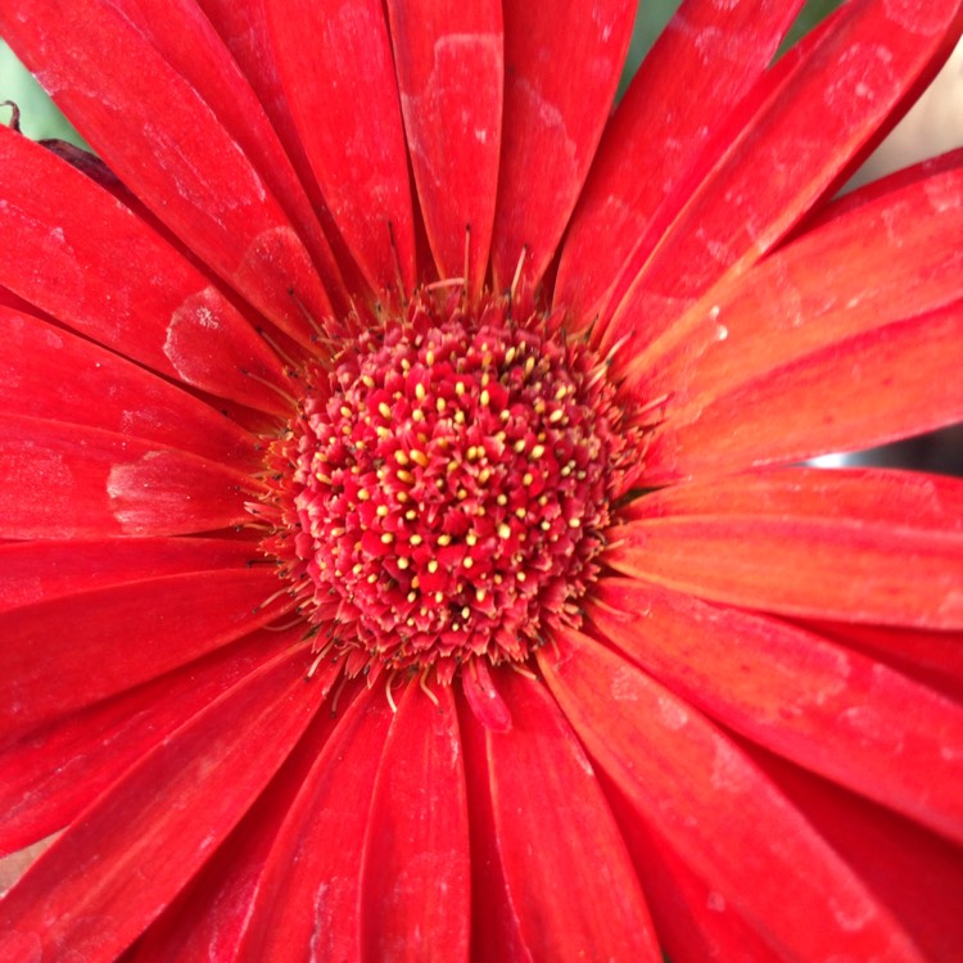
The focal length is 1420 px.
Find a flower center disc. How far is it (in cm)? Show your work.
Position in the image: (447, 487)
Edges: (355, 672), (536, 317)
Size in pixels = √((536 − 355)² + (672 − 317)²) = 398 px
True size ≈ 2.6 cm
Distance from the camera = focal length × true size ÷ size in pixels = 1420 × 2.6 ÷ 398 = 9.3 cm
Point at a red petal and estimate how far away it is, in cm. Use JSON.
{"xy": [484, 696], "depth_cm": 8.9}
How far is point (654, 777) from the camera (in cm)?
7.8
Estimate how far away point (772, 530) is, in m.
0.080
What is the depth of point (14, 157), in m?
0.084
